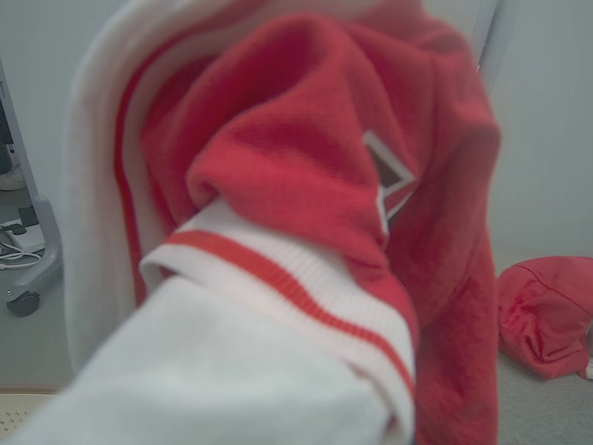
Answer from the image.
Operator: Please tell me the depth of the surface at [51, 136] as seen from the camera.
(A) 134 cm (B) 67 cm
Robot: (B) 67 cm
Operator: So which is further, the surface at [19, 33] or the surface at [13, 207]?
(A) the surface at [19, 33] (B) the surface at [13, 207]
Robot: (B) the surface at [13, 207]
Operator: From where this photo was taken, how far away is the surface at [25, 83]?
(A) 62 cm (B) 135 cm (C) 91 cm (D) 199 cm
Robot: (A) 62 cm
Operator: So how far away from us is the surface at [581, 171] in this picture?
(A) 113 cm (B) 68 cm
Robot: (B) 68 cm
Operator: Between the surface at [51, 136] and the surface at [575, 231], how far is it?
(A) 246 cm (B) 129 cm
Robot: (B) 129 cm
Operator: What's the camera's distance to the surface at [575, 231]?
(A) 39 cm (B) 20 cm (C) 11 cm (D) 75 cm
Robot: (D) 75 cm
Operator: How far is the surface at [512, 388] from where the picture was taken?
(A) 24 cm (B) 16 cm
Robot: (A) 24 cm
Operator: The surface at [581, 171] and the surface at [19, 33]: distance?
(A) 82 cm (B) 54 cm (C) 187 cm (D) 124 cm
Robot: (D) 124 cm
